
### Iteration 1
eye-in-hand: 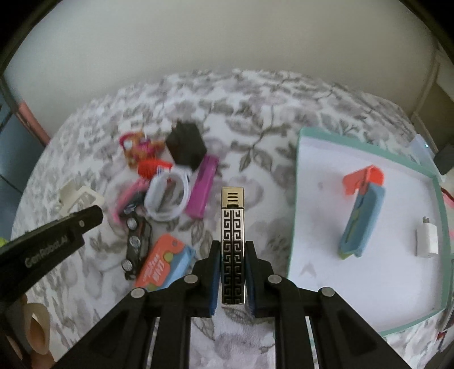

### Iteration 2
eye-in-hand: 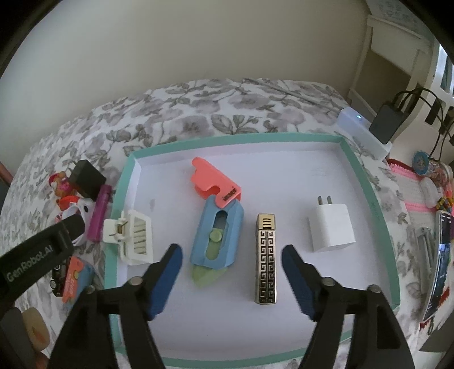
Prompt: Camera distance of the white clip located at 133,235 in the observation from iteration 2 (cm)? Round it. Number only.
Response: 14

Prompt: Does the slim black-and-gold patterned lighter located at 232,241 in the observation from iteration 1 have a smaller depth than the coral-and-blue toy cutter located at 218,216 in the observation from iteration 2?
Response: yes

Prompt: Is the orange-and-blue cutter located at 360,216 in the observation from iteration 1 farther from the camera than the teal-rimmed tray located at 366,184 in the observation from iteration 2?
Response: no

